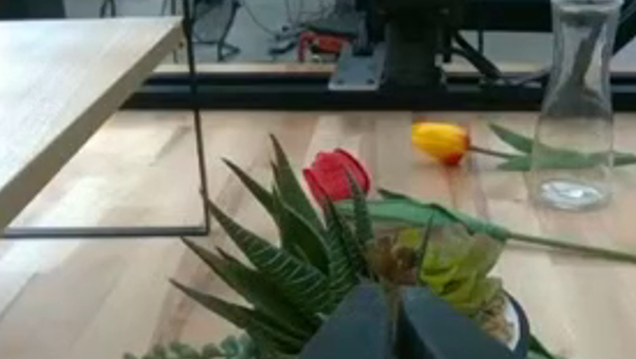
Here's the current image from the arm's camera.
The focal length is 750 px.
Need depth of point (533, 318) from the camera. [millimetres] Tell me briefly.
The camera is separated from point (533, 318) by 426 mm.
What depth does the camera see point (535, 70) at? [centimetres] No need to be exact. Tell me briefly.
The camera sees point (535, 70) at a depth of 79 cm.
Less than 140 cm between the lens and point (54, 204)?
Yes
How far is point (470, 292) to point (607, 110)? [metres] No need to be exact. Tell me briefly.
Point (607, 110) lies at a distance from point (470, 292) of about 0.27 m.
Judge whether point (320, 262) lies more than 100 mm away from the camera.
Yes
